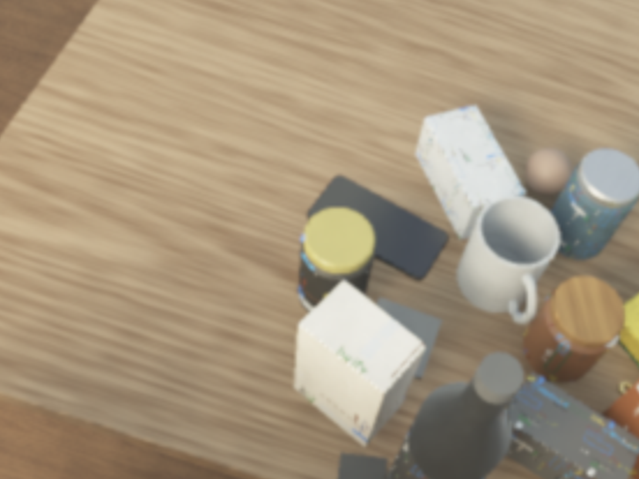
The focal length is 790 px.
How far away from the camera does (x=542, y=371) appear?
81.3cm

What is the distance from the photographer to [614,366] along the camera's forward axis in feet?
2.748

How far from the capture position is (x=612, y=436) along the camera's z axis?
0.719m

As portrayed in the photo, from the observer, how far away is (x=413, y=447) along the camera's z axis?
0.618m

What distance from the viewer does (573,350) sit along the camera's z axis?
0.752 metres

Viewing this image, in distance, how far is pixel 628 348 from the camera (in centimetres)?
83.9

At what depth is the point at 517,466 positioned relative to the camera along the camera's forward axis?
2.544ft

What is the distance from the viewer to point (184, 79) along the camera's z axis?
1.009m
